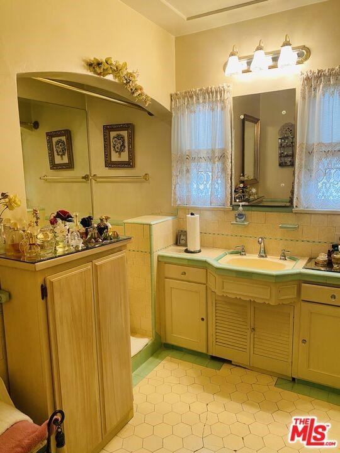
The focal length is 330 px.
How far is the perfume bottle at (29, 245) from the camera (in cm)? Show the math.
Edge pixels: (24, 230), (33, 258)
Real span ≈ 13.4 cm
Apparent span = √((33 − 24)² + (258 − 230)²) = 29 px
Distance from the camera = focal length × real span ÷ apparent span = 330 × 13.4 ÷ 29 = 152.5 cm
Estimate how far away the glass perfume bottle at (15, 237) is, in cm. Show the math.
Edge pixels: (16, 222), (16, 257)
Real span ≈ 17.1 cm
Apparent span = 257 − 222 = 35 px
Distance from the camera = focal length × real span ÷ apparent span = 330 × 17.1 ÷ 35 = 161.2 cm
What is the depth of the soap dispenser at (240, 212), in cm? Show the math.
Edge pixels: (241, 203), (239, 223)
Real span ≈ 17.9 cm
Apparent span = √((241 − 239)² + (223 − 203)²) = 20 px
Distance from the camera = focal length × real span ÷ apparent span = 330 × 17.9 ÷ 20 = 295.3 cm
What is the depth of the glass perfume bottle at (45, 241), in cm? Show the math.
Edge pixels: (44, 227), (47, 255)
Real span ≈ 14.0 cm
Apparent span = √((47 − 44)² + (255 − 227)²) = 28 px
Distance from the camera = focal length × real span ÷ apparent span = 330 × 14.0 ÷ 28 = 165.0 cm
